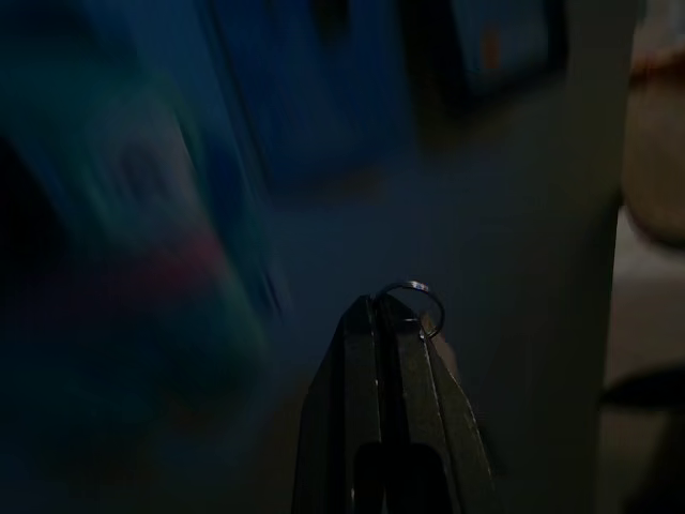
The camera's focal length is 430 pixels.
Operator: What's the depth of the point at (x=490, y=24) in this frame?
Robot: 17.7 cm
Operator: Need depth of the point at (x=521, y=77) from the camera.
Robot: 20.1 cm
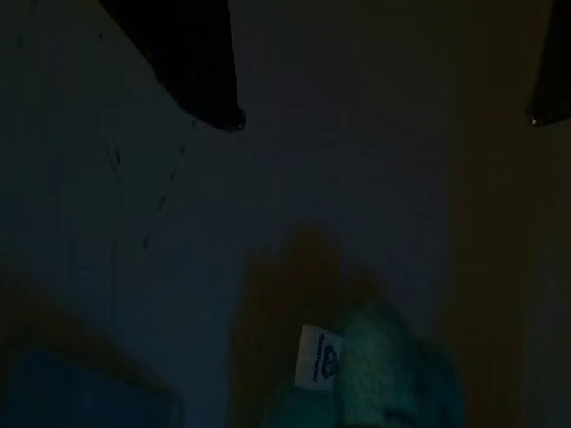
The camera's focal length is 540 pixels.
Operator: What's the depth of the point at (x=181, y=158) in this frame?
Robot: 18.1 cm
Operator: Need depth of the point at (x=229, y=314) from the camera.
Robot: 17.6 cm
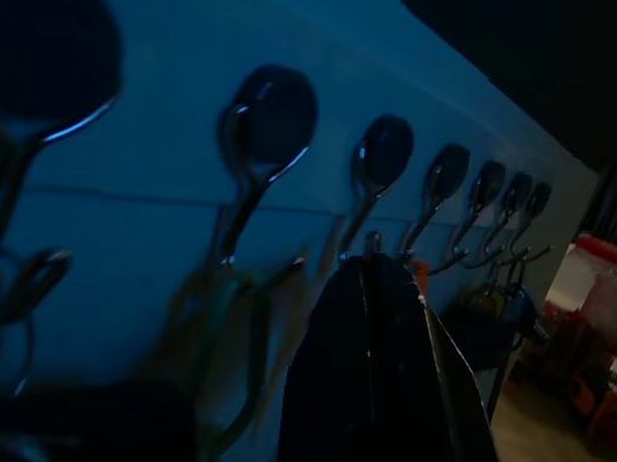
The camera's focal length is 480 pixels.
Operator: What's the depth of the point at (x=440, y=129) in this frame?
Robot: 14.7 cm
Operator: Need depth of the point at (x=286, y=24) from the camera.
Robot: 8.9 cm
